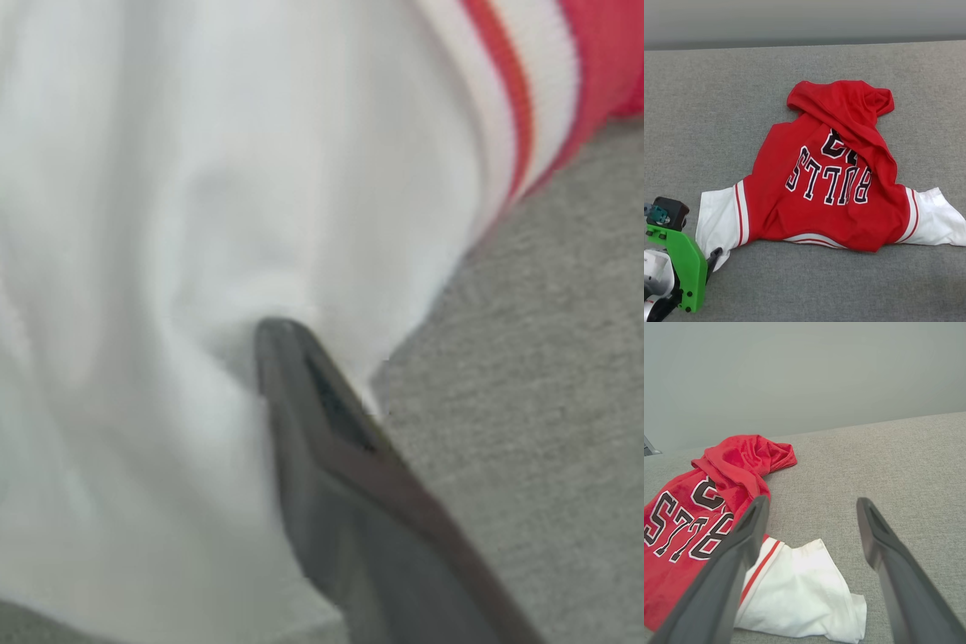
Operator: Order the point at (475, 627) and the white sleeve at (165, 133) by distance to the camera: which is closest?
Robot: point at (475, 627)
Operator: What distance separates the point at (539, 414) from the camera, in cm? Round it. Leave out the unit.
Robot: 15
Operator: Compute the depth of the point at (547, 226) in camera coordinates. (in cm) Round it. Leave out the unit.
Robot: 15
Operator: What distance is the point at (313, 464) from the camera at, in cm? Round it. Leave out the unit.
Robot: 9
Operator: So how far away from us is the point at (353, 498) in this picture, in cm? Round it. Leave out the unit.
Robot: 8
